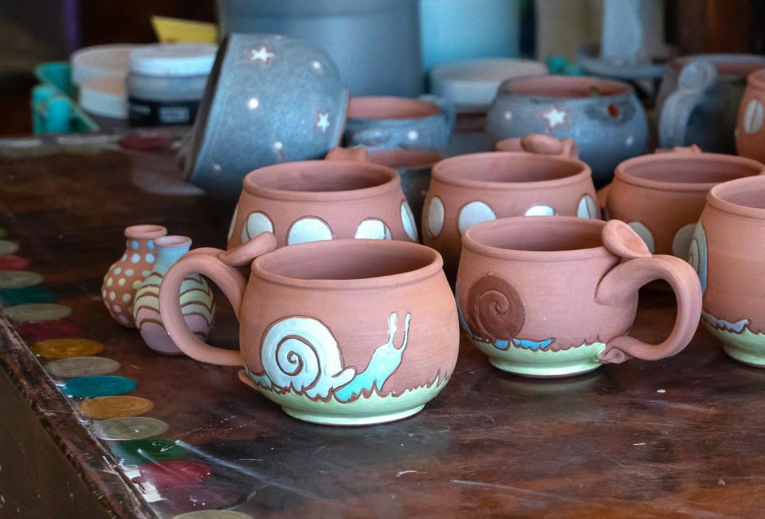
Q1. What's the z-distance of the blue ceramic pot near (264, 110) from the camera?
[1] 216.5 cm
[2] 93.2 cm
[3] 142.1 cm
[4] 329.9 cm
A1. [2]

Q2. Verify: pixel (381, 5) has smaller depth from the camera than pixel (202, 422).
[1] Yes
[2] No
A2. [2]

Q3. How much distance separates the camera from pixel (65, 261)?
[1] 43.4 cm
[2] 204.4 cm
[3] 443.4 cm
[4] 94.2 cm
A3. [4]

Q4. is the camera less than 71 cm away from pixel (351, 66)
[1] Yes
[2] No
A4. [2]

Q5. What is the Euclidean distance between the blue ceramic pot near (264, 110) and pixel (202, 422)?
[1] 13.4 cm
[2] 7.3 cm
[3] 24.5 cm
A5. [3]

